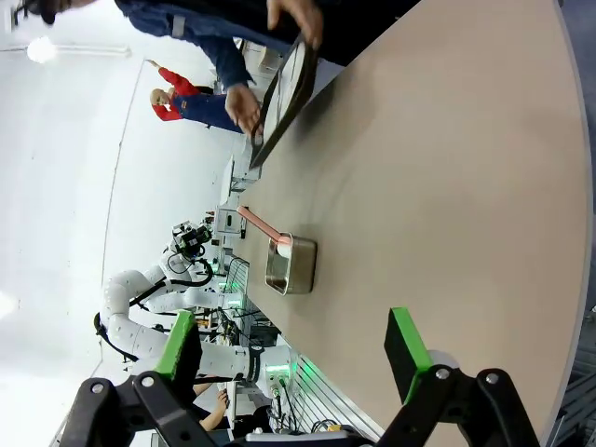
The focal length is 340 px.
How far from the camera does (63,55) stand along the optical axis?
3993 mm

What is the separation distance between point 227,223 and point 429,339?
2535mm

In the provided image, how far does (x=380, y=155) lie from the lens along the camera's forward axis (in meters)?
0.484

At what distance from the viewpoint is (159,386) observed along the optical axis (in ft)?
0.288

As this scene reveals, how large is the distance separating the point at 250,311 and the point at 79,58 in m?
4.987

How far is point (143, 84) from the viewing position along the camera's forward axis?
15.182 ft

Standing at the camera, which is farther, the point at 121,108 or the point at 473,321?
the point at 121,108

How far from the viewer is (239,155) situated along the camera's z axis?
14.803ft

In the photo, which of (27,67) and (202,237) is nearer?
(202,237)

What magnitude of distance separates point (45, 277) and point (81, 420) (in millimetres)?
5661

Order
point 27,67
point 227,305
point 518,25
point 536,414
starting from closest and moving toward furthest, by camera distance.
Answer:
point 536,414 → point 518,25 → point 227,305 → point 27,67

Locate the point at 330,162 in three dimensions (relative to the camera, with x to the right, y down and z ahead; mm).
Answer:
(61, -131, 665)

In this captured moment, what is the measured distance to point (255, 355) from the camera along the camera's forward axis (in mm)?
1085

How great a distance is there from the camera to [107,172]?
4516mm

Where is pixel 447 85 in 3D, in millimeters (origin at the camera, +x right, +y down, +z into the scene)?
(175, -169, 351)

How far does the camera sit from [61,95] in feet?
13.325

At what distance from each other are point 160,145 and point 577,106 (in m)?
5.338
